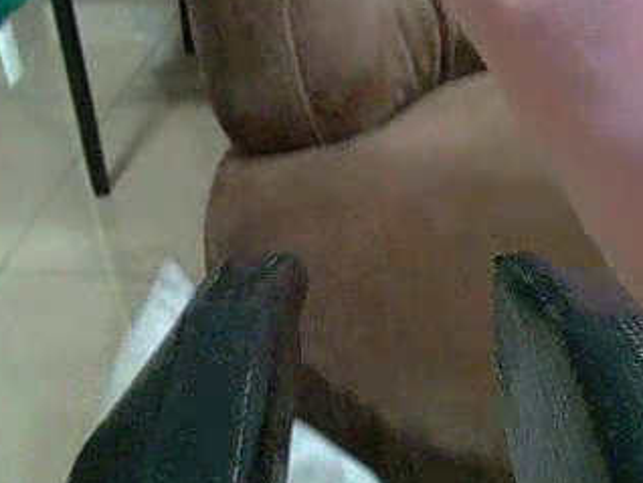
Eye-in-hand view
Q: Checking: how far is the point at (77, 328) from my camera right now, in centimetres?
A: Depth: 101.1 centimetres.
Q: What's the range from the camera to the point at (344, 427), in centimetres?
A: 49.4 centimetres or so.
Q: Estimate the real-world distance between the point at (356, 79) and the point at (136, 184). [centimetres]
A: 68.7 centimetres
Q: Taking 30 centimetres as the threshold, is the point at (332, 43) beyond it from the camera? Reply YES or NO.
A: YES
